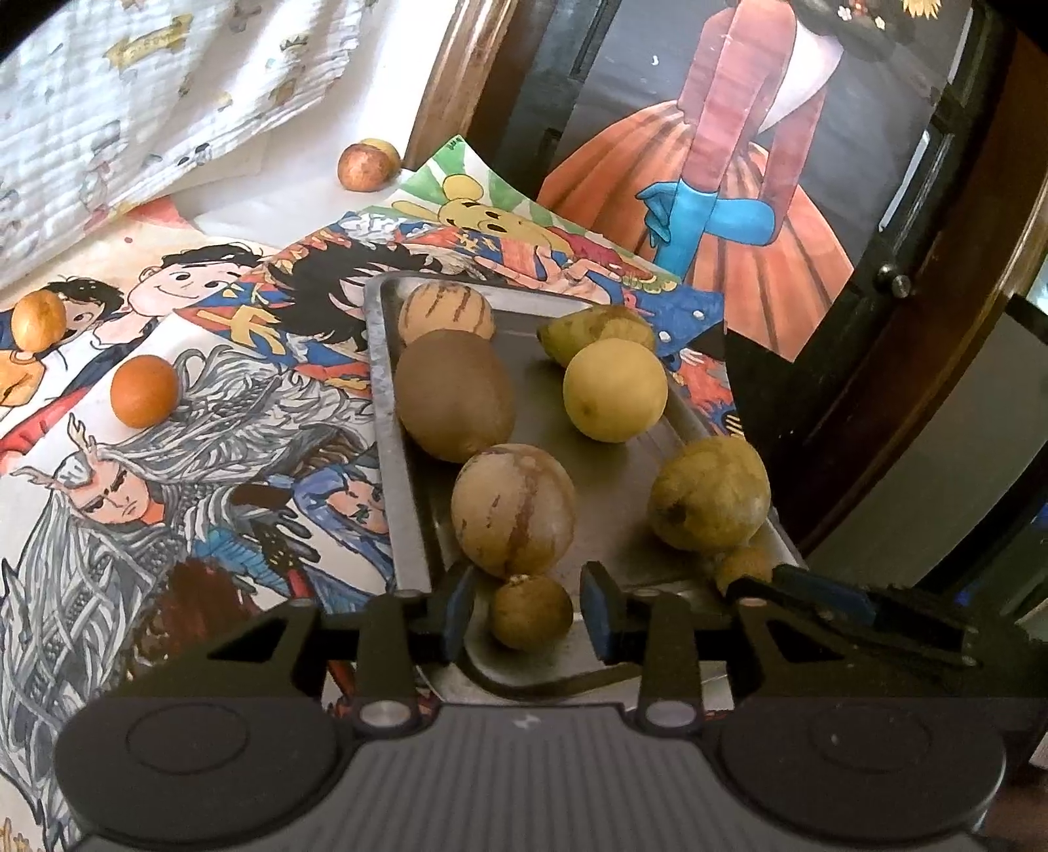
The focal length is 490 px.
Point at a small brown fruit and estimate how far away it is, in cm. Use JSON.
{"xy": [530, 611], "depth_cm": 14.1}
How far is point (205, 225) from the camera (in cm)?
31.2
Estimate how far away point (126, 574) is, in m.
0.11
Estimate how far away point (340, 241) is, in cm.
35.9
